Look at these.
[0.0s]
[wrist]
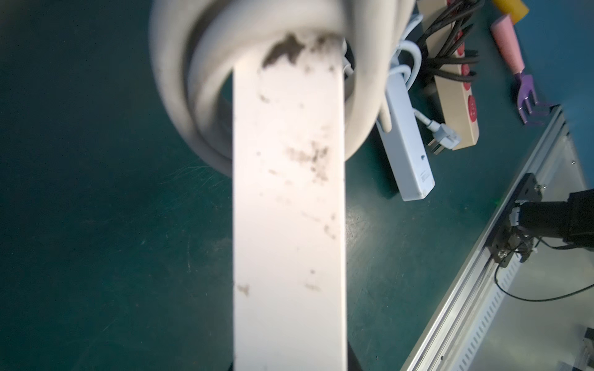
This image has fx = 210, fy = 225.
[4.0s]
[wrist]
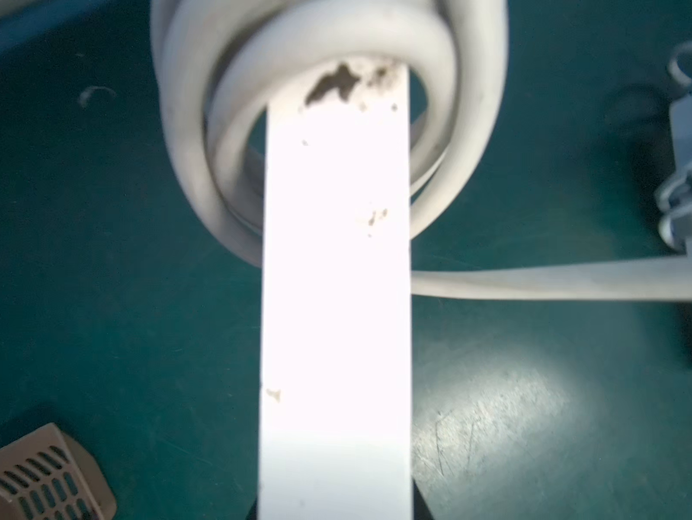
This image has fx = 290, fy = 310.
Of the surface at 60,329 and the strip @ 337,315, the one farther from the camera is the surface at 60,329.
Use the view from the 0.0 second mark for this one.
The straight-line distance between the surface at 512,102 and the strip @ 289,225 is 59.6 cm.
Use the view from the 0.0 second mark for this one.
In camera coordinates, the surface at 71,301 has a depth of 17.2 cm.
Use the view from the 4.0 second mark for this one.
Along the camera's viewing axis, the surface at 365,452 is 5.2 cm out.
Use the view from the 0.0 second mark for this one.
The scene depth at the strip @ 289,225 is 5.2 cm.
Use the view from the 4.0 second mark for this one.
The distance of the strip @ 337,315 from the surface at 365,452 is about 2.4 cm.
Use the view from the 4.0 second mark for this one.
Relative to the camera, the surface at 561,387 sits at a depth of 26.9 cm.
